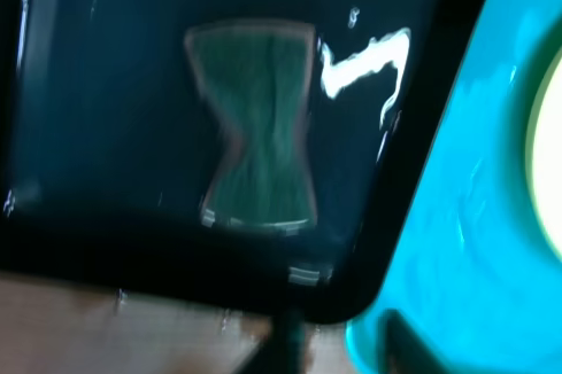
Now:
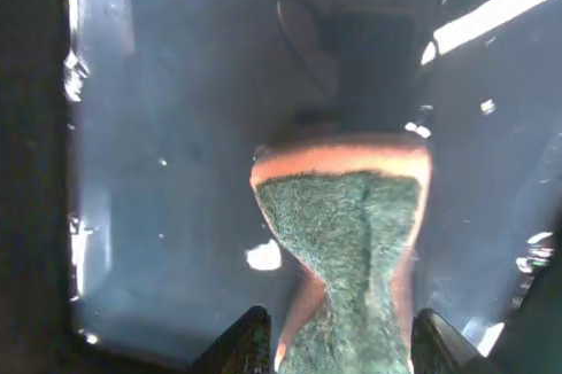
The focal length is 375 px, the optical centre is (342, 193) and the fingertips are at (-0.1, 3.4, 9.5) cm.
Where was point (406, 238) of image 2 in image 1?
[300, 85]
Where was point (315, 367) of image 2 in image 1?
[237, 195]
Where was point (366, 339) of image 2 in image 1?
[275, 170]
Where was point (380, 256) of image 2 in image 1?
[283, 98]
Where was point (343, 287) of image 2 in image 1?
[256, 119]
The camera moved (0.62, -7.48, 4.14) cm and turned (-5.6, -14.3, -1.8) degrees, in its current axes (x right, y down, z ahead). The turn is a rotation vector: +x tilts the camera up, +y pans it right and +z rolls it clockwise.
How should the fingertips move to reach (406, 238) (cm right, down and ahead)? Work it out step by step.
Match in image 1: (300, 85)
Lens distortion: small
Corrected for the turn = (300, 85) rotated by (5.6, 14.3, 1.8) degrees = (398, 43)
Disparity in y = 43 - 238 = -195 px
Pixels from centre = 43 - 193 = -150 px
Depth = (focal length · move down - pixels from centre · move ahead) / disparity = (375 · (-7.48) - (-150) · 4.14) / (-195) = (-2805 - (-621)) / (-195) = -2184 / (-195) = 11.2 cm
Right of the camera = (x - centre x) · depth / focal length = (406 - 342) · 11.2 / 375 = 1.9 cm
Down from the camera = (y - centre y) · depth / focal length = (238 - 193) · 11.2 / 375 = 1.3 cm
Offset = (right, down, depth) - fingertips = (1.9, 1.3, 11.2) - (-0.1, 3.4, 9.5) = (2.0, -2.1, 1.7) cm
Is that point where the fingertips would close? no
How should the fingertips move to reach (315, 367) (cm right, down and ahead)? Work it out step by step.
Match in image 1: (237, 195)
Lens distortion: small
Corrected for the turn = (237, 195) rotated by (5.6, 14.3, 1.8) degrees = (334, 157)
Disparity in y = 157 - 367 = -210 px
Pixels from centre = 157 - 193 = -36 px
Depth = (focal length · move down - pixels from centre · move ahead) / disparity = (375 · (-7.48) - (-36) · 4.14) / (-210) = (-2805 - (-149.04)) / (-210) = -2655.96 / (-210) = 12.6 cm
Right of the camera = (x - centre x) · depth / focal length = (315 - 342) · 12.6 / 375 = -0.9 cm
Down from the camera = (y - centre y) · depth / focal length = (367 - 193) · 12.6 / 375 = 5.8 cm
Offset = (right, down, depth) - fingertips = (-0.9, 5.8, 12.6) - (-0.1, 3.4, 9.5) = (-0.8, 2.4, 3.1) cm
Is that point where the fingertips would close? no
